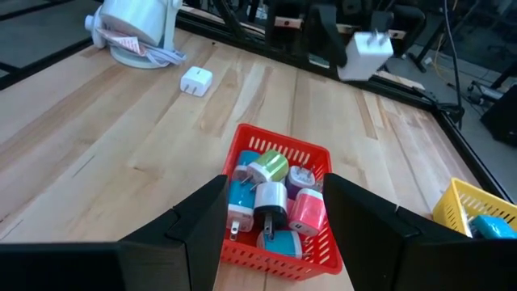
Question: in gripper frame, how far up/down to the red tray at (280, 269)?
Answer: down: 125 mm

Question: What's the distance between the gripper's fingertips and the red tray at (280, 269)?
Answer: roughly 147 mm

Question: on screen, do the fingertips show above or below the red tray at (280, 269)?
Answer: above

